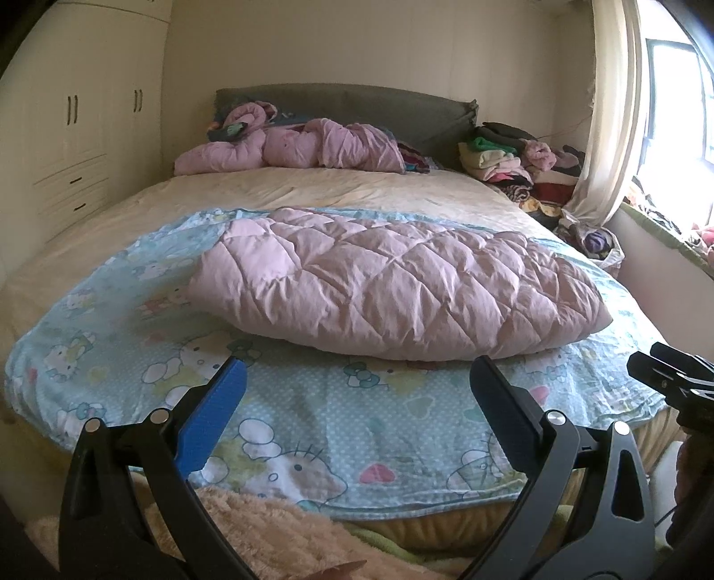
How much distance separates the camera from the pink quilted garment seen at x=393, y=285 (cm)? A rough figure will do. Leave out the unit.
27

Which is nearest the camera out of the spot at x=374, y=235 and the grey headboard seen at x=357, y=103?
spot at x=374, y=235

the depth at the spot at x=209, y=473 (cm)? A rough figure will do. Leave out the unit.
17

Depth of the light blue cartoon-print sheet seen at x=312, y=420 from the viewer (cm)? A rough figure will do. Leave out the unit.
24

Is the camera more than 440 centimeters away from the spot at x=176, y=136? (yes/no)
No.

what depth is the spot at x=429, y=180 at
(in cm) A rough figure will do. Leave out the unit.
142

